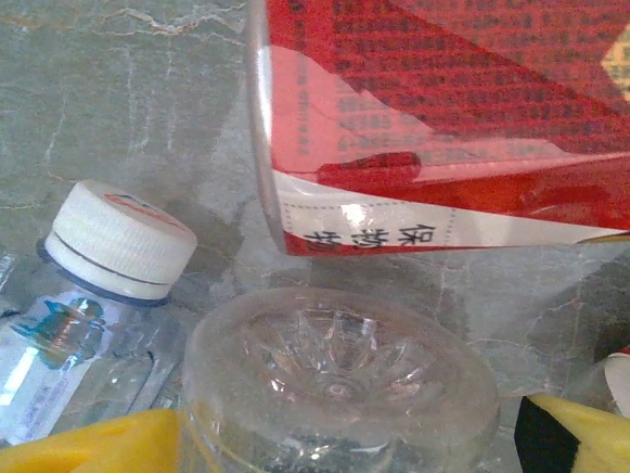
In the tool frame, the up-or-down offset from the tool line to the white-capped bottle at [90, 353] is 1.2 centimeters up.
The off-center distance of the white-capped bottle at [90, 353] from the gripper centerline is 5.8 centimeters to the left.
The axial distance from the jaws to the white-capped bottle at [90, 353] is 0.7 centimeters.
